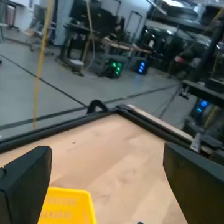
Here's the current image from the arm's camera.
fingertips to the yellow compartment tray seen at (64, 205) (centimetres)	22
